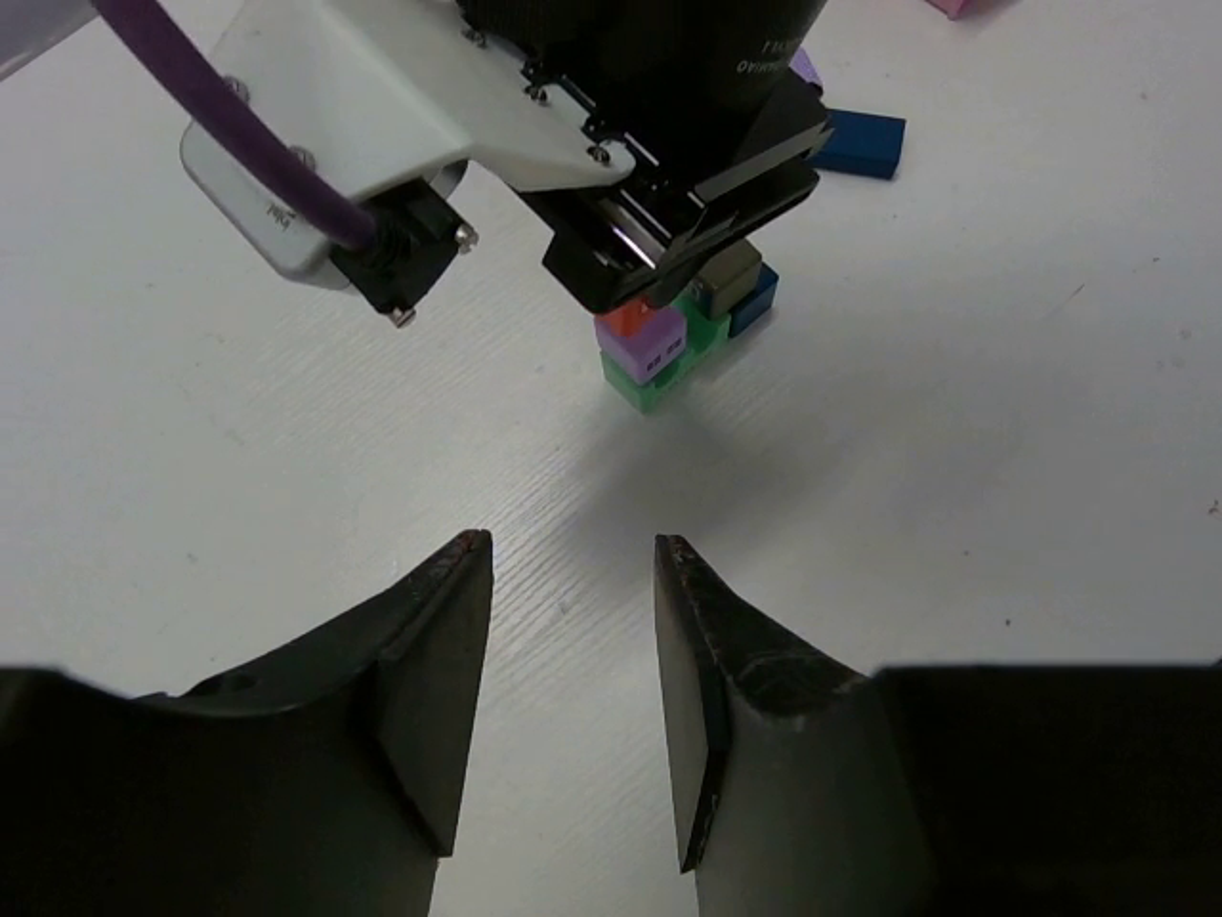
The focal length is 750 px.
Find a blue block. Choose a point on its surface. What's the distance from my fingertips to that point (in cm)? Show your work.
Where the fingertips would meet: at (569, 550), depth ≈ 14.9 cm
Blue block: at (867, 142), depth ≈ 39.1 cm
Forward = object depth − fingertip depth = 39.1 − 14.9 = 24.2 cm
Right of the fingertips ≈ 14.8 cm
Down from the fingertips ≈ -18.7 cm
Distance = √(forward² + right² + down²) = √(24.2² + 14.8² + (-18.7)²) = 34.0 cm
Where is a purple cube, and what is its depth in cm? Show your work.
Location: (642, 354)
Edge pixels: (608, 354), (685, 340)
Size in the image = √((685 − 608)² + (354 − 340)²) = 78 px
Physical size ≈ 3.5 cm
Depth = focal length × physical size / size in the image = 750 × 3.5 / 78 = 33.7 cm
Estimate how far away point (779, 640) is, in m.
0.091
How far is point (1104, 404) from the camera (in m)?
0.356
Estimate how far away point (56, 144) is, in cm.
46.1
